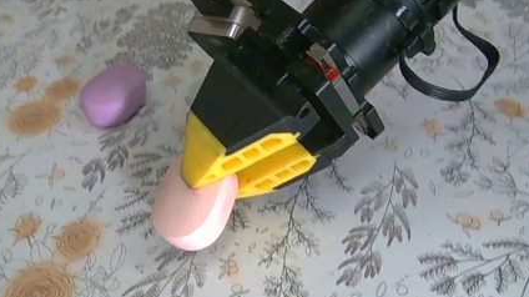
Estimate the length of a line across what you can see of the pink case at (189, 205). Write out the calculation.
Real span: about 4.4 cm
Edge pixels: (156, 195), (228, 218)
Span in pixels = sqrt((228 - 156)^2 + (218 - 195)^2) = 76 px
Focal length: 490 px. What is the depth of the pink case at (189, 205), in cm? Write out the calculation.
Depth = focal length * real span / span in pixels = 490 * 4.4 / 76 = 28.4 cm
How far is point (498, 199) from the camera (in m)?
0.305
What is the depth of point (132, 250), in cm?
29.7
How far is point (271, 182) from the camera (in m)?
0.283
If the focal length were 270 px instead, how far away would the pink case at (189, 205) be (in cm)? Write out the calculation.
Depth = focal length * real span / span in pixels = 270 * 4.4 / 76 = 15.6 cm
